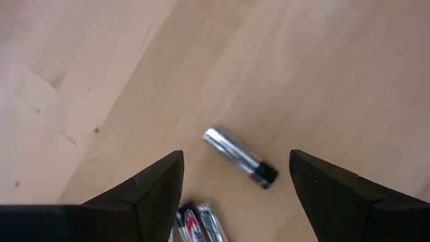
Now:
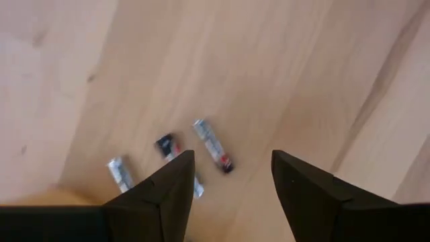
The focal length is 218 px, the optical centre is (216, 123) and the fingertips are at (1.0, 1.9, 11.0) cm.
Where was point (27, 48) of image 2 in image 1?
[44, 86]
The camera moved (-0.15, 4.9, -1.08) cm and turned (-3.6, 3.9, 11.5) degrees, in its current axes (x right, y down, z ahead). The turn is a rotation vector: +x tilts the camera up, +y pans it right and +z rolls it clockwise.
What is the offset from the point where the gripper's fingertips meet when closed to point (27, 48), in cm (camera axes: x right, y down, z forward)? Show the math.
In image 1: (44, 86)
Lens distortion: small
Corrected for the turn = (44, 86) rotated by (3.6, -3.9, -11.5) degrees = (11, 108)
Shift in y = 108 - 48 = 60 px
Pixels from centre = 108 - 123 = -15 px
Depth = (focal length * move down - pixels from centre * move ahead) / shift = (218 * 4.9 - (-15) * (-1.08)) / 60 = (1068.2 - 16.2) / 60 = 1052 / 60 = 17.5 cm
Right of the camera ≈ -15.4 cm
Down from the camera ≈ -6.1 cm
From the fingertips = (right, down, depth) - fingertips = (-15.4, -6.1, 17.5) - (1.0, 1.9, 11.0) = (-16.4, -8.0, 6.5) cm
Between the fingers? no
